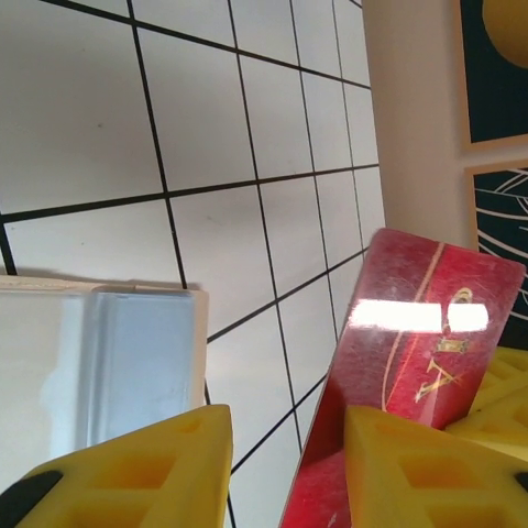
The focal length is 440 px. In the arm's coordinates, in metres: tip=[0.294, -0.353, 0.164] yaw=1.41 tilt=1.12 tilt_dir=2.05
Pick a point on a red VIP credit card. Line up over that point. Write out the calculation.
Red VIP credit card: pixel (431, 303)
Going straight down, the gripper lands at: (288, 424)
Gap right in the picture ≈ 0.015 m
Gap up in the picture ≈ 0.026 m
Picture right, in the arm's axes = (cos(yaw), sin(yaw)) = (cos(1.41), sin(1.41)) = (0.160, 0.987)
Picture up, in the arm's axes = (-sin(yaw), cos(yaw)) = (-0.987, 0.160)
Move = gap right × picture right + gap up × picture up = 0.015 × (0.160, 0.987) + 0.026 × (-0.987, 0.160) = (-0.023, 0.019) m
Goal = tip + move = (0.294, -0.353) + (-0.023, 0.019) = (0.271, -0.334) m
Length of the move = √((-0.023)² + 0.019²) = 0.030 m
Lined up before the move (within 0.02 m)? 0.030 ≥ 0.02, so no
